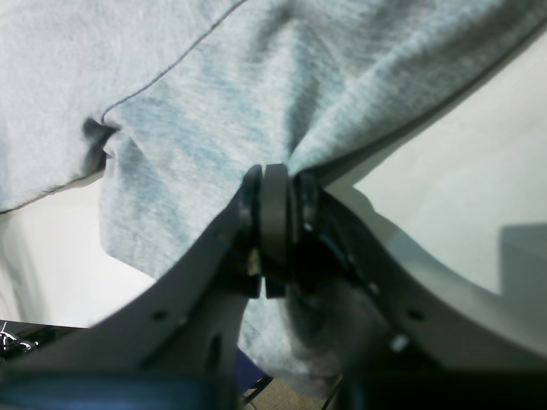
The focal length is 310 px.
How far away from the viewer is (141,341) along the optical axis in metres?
0.054

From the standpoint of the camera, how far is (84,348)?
54mm

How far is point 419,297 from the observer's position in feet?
0.199

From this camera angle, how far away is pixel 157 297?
0.065m

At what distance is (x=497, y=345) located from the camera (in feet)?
0.158

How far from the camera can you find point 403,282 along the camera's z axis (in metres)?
0.065

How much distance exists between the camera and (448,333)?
0.051 m
